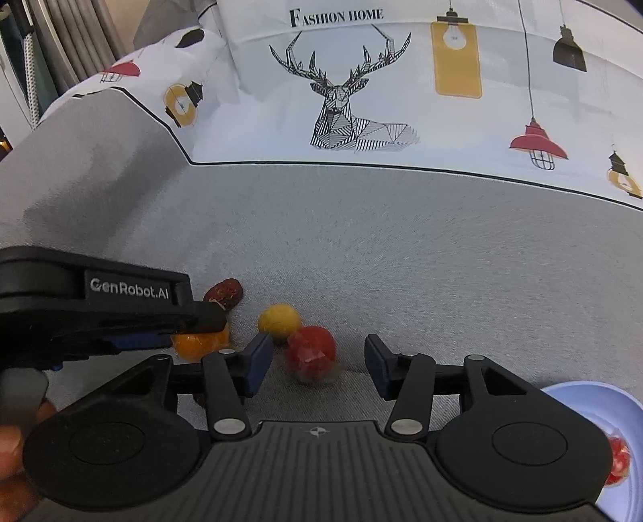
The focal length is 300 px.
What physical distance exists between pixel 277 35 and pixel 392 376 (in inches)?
17.34

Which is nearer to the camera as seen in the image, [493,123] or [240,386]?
[240,386]

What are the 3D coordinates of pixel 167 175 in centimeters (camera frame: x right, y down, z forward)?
(-18.1, -11.2, 31.4)

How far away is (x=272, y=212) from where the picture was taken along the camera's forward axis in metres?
0.274

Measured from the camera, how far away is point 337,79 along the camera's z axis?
1.114 feet

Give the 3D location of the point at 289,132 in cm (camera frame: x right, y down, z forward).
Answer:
(-3.8, -17.1, 34.8)

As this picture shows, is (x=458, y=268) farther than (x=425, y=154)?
No

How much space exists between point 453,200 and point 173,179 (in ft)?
1.020

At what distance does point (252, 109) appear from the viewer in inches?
15.08

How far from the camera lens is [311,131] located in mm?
340

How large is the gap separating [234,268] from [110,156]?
0.180 m

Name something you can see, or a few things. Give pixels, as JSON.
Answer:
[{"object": "single blue plate", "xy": [579, 402]}]

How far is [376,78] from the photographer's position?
320mm

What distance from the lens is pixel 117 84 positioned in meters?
0.250

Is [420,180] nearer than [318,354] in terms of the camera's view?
No

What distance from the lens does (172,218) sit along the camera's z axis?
0.966 feet

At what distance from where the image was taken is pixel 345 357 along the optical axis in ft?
0.604

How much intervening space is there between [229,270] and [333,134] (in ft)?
0.664
